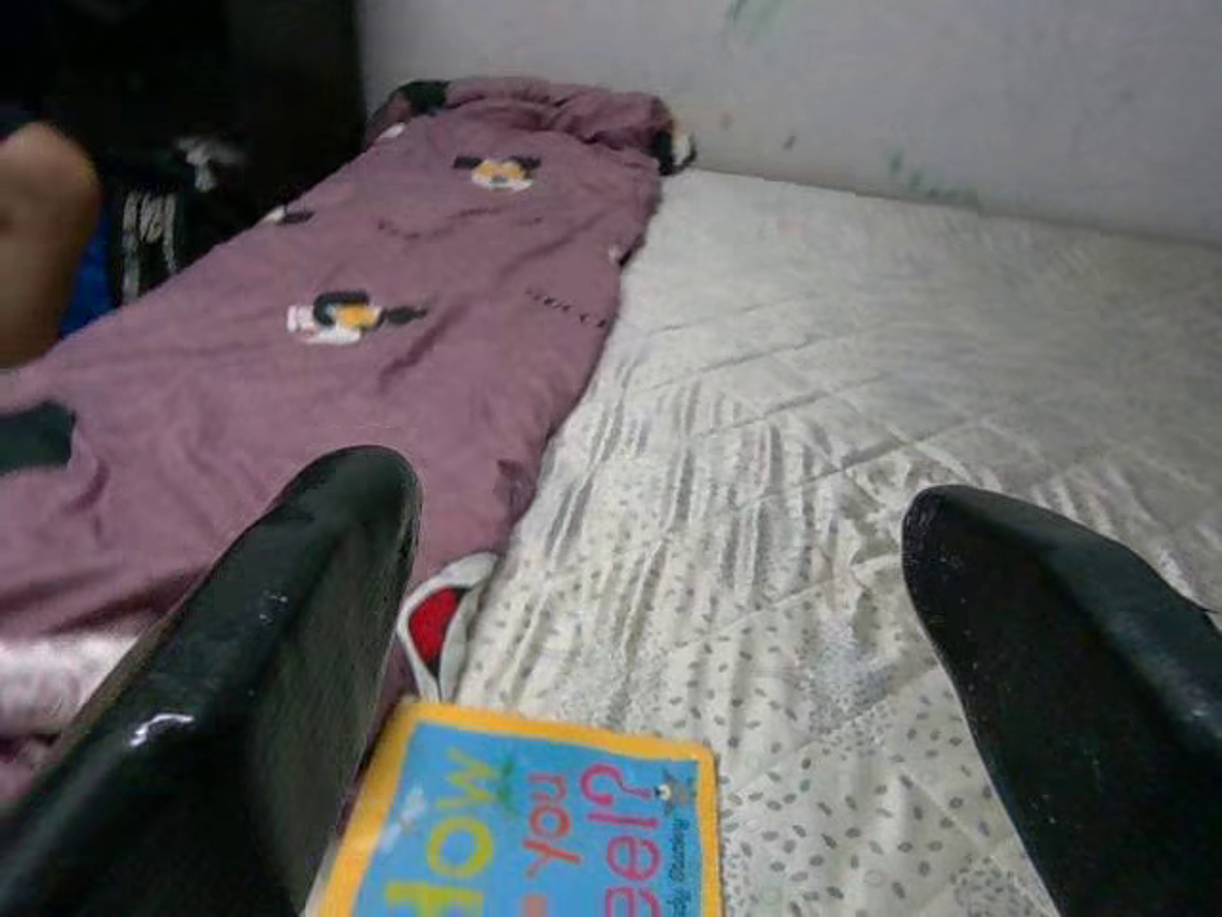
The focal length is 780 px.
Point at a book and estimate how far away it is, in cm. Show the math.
Position in the image: (527, 831)
Opposite edges: (356, 810), (716, 810)
Size in the image = 716 - 356 = 360 px
Real size ≈ 18.7 cm
Distance = focal length · real size / size in the image = 780 · 18.7 / 360 = 40.5 cm
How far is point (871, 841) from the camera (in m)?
0.415
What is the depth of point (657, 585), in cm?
55.3
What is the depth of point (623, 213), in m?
1.080
